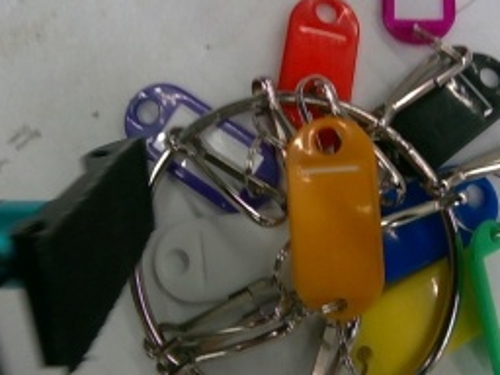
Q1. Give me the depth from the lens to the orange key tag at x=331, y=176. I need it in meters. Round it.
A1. Roughly 0.10 meters.

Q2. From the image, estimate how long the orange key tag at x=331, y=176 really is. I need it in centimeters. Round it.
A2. About 5 centimeters.

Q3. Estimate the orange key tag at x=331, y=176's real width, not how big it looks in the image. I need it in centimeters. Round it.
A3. 2 centimeters

